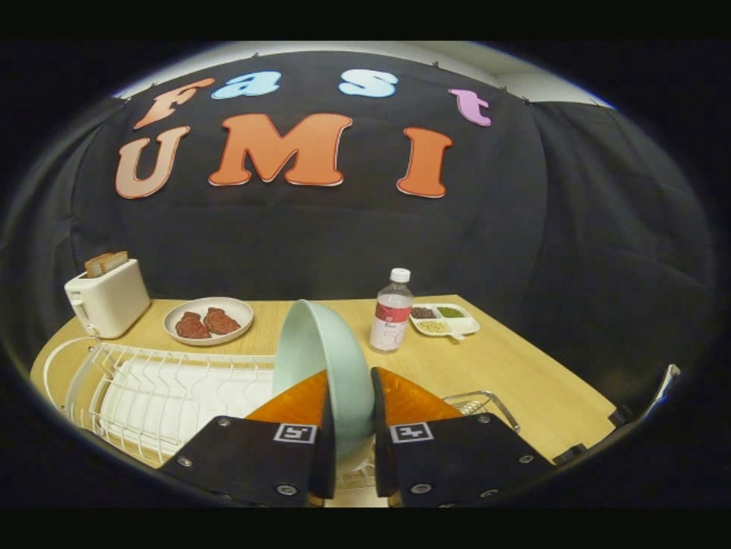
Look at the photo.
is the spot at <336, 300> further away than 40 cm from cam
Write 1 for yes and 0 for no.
1
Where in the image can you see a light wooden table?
<523, 374>
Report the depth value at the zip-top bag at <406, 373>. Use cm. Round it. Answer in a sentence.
I can't find the zip-top bag in this picture.
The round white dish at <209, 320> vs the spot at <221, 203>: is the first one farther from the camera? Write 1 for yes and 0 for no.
0
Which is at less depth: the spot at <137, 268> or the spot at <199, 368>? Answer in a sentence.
Between the spot at <137, 268> and the spot at <199, 368>, the one that comes first in depth is the spot at <199, 368>.
